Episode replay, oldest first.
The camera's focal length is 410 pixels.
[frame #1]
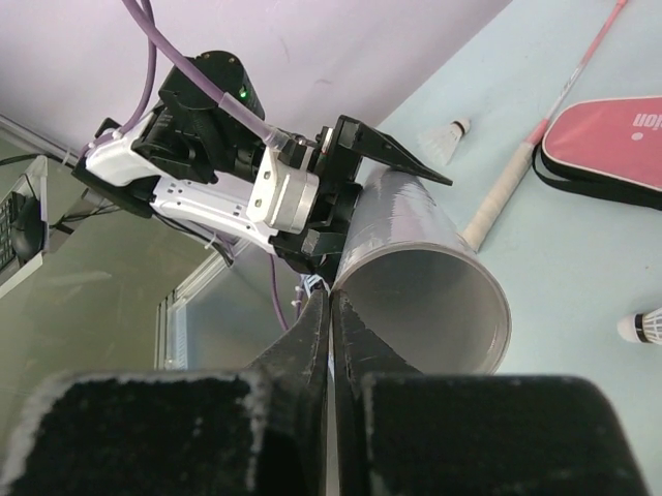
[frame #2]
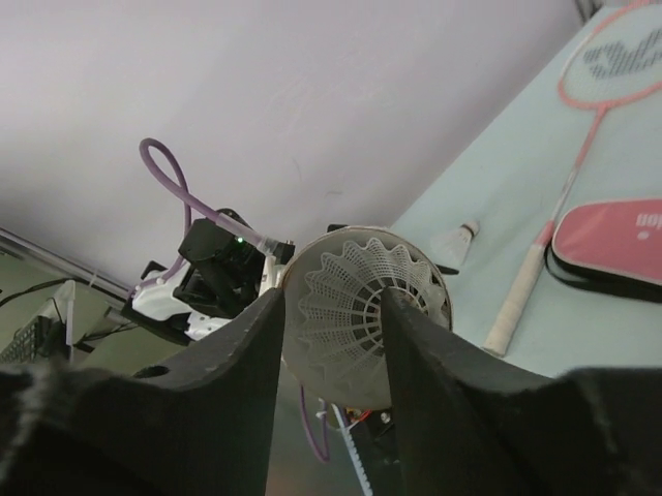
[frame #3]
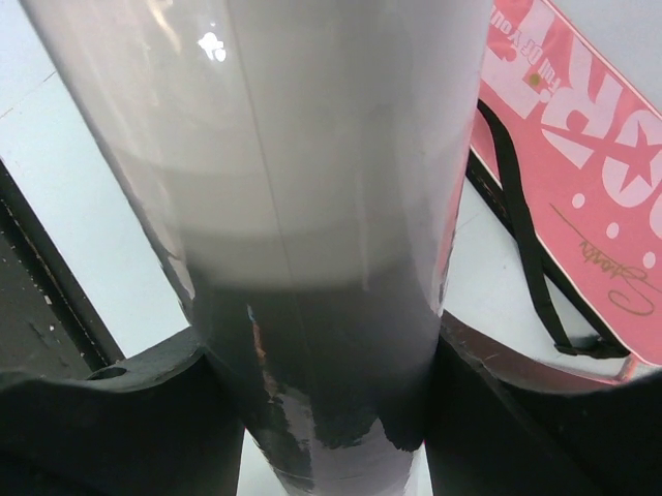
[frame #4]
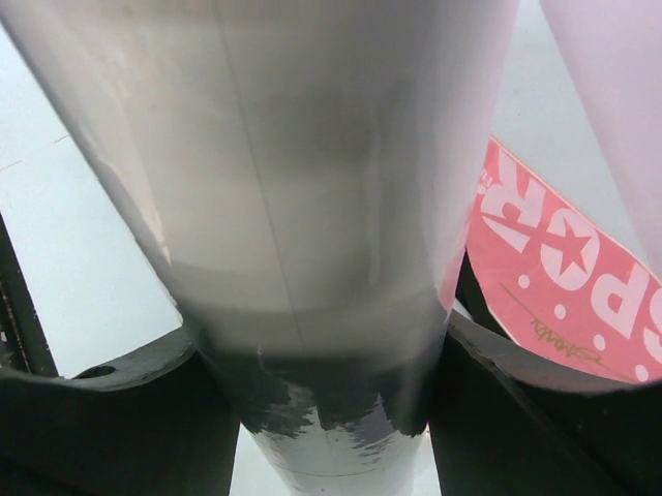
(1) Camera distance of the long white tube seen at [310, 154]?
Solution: Approximately 55 millimeters.
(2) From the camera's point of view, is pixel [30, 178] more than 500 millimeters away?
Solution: No.
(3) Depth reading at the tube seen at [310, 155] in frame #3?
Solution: Approximately 51 millimeters.
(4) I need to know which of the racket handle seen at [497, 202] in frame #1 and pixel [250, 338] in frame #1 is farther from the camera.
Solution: Pixel [250, 338] in frame #1.
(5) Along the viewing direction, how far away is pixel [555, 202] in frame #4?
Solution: Approximately 506 millimeters.
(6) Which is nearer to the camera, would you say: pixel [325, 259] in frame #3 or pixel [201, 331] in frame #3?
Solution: Pixel [325, 259] in frame #3.
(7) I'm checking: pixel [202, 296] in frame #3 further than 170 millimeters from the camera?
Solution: No.
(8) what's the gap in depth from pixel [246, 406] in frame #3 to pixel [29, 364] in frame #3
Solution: Approximately 196 millimeters.
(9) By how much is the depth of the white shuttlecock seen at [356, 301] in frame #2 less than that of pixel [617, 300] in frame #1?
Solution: 227 millimeters.
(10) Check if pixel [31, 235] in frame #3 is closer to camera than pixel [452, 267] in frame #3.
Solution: Yes.
